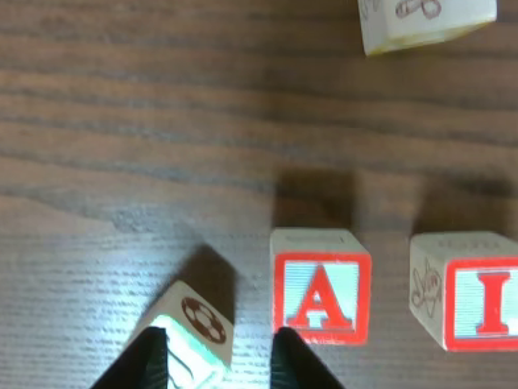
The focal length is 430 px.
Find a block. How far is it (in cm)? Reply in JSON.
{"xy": [480, 276], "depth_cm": 12.6}
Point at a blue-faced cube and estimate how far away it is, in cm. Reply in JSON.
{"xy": [199, 329], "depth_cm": 14.3}
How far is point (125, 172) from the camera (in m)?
0.162
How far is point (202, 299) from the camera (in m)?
0.163
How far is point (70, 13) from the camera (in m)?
0.154
